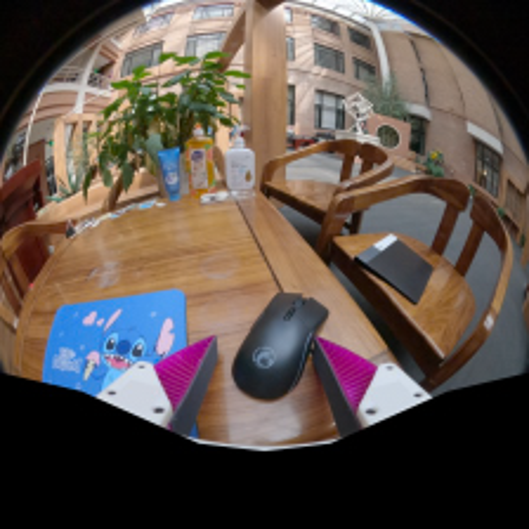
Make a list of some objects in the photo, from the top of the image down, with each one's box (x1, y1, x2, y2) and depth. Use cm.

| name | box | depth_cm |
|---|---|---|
| yellow bottle | [184, 128, 215, 196] | 51.4 |
| white pump bottle | [224, 135, 255, 198] | 54.4 |
| wooden chair | [260, 139, 394, 234] | 102.1 |
| blue squeeze tube | [158, 146, 179, 201] | 49.0 |
| black folder | [357, 234, 432, 305] | 57.7 |
| black computer mouse | [231, 293, 328, 399] | 15.5 |

